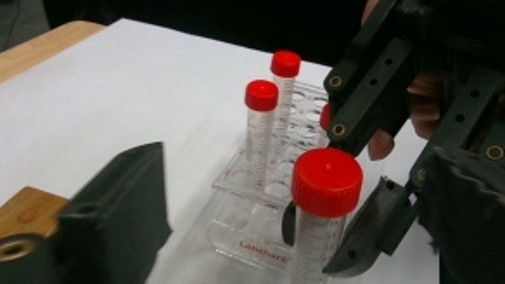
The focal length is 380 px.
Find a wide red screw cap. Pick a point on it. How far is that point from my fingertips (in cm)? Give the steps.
Where the fingertips would meet: at (291, 179), depth ≈ 11.4 cm
Wide red screw cap: at (263, 92), depth ≈ 23.1 cm
Forward = object depth - fingertip depth = 23.1 - 11.4 = 11.7 cm
Right of the fingertips ≈ -0.7 cm
Down from the fingertips ≈ -4.6 cm
Total distance = sqrt(forward^2 + right^2 + down^2) = sqrt(11.7^2 + (-0.7)^2 + (-4.6)^2) = 12.6 cm
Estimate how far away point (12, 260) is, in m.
0.063
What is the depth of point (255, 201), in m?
0.242
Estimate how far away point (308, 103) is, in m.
0.336
